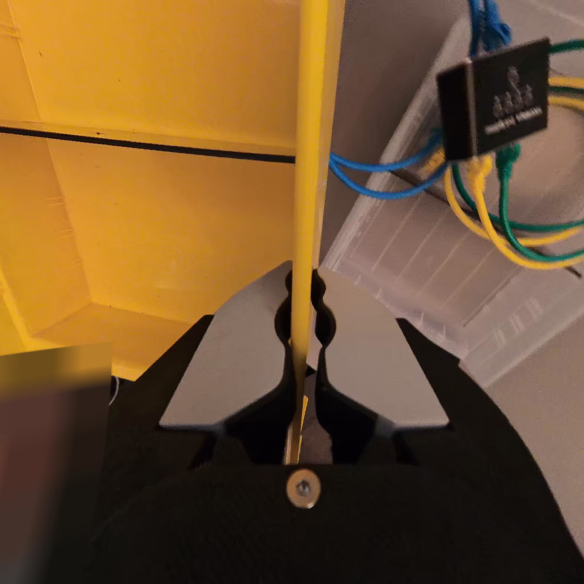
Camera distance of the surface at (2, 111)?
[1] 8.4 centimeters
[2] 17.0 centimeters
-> [2] 17.0 centimeters
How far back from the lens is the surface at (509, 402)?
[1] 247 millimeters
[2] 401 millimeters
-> [2] 401 millimeters
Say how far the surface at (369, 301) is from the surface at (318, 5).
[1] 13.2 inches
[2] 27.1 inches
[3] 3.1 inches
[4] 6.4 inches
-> [3] 3.1 inches
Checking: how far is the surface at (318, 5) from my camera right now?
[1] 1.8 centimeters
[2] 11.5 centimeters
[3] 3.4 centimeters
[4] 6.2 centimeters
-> [4] 6.2 centimeters
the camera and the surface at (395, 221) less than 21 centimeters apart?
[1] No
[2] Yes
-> [1] No
